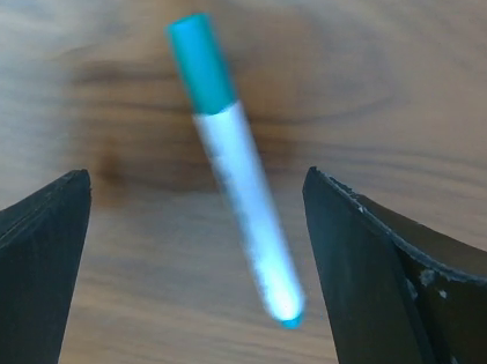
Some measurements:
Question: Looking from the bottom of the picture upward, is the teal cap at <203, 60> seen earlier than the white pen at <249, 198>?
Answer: no

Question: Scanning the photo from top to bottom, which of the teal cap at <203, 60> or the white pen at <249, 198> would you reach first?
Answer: the teal cap

